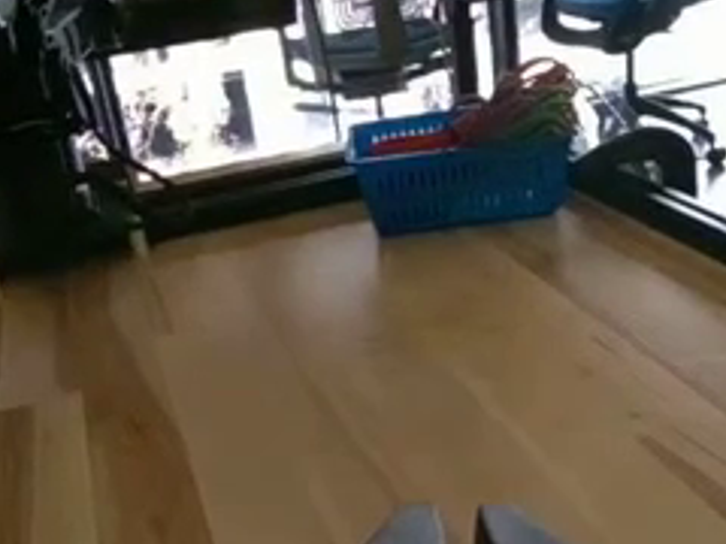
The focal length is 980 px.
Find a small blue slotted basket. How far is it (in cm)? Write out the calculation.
Location: (488, 185)
Opposite edges: (361, 181), (568, 154)
Span in the image = √((568 − 361)² + (181 − 154)²) = 209 px
Real span ≈ 14.2 cm
Distance from the camera = focal length × real span / span in the image = 980 × 14.2 / 209 = 66.6 cm
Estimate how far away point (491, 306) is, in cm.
55.8
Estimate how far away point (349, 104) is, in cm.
347.7
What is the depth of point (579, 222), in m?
0.660
